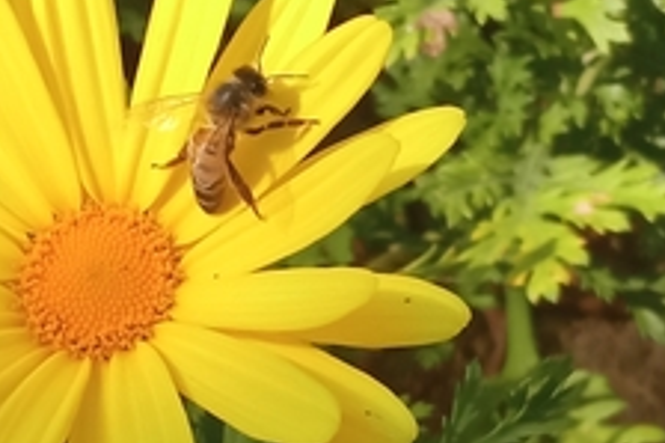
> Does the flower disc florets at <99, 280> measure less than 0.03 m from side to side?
yes
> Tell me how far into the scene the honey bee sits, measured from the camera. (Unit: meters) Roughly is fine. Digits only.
0.22
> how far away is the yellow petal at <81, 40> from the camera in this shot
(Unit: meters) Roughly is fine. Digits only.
0.23
